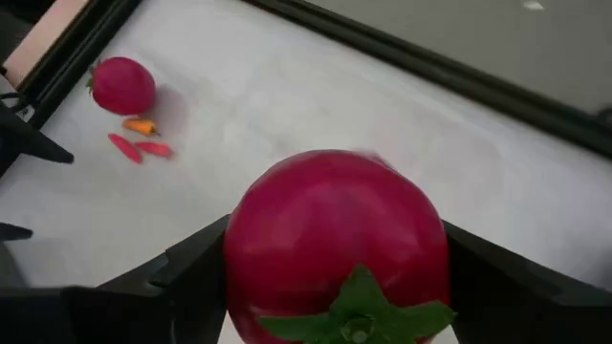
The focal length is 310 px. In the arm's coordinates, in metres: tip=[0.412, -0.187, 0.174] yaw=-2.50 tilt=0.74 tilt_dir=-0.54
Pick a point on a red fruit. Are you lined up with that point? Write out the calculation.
Red fruit: at (332, 214)
Spot straight below the gripper: (337, 226)
Offset right in the picture ≈ 0.008 m
Offset up in the picture ≈ -0.003 m
Picture right, in the arm's axes = (cos(yaw), sin(yaw)) = (cos(-2.50), sin(-2.50)) = (-0.801, -0.598)
Picture up, in the arm's axes = (-sin(yaw), cos(yaw)) = (0.598, -0.801)
Move = offset right × picture right + offset up × picture up = 0.008 × (-0.801, -0.598) + (-0.003) × (0.598, -0.801) = (-0.008, -0.002) m
Goal = tip + move = (0.412, -0.187) + (-0.008, -0.002) = (0.404, -0.189) m
Distance to move = √((-0.008)² + (-0.002)²) = 0.008 m
Lined up (within 0.02 m)? 0.008 < 0.02, so yes
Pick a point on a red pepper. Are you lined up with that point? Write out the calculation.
Red pepper: at (124, 144)
Spot straight below the gripper: (337, 226)
Offset right in the picture ≈ -0.294 m
Offset up in the picture ≈ 0.132 m
Picture right, in the arm's axes = (cos(yaw), sin(yaw)) = (cos(-2.50), sin(-2.50)) = (-0.801, -0.598)
Picture up, in the arm's axes = (-sin(yaw), cos(yaw)) = (0.598, -0.801)
Move = offset right × picture right + offset up × picture up = -0.294 × (-0.801, -0.598) + 0.132 × (0.598, -0.801) = (0.314, 0.070) m
Goal = tip + move = (0.412, -0.187) + (0.314, 0.070) = (0.726, -0.117) m
Distance to move = √(0.314² + 0.070²) = 0.322 m
Lined up (within 0.02 m)? 0.322 ≥ 0.02, so no
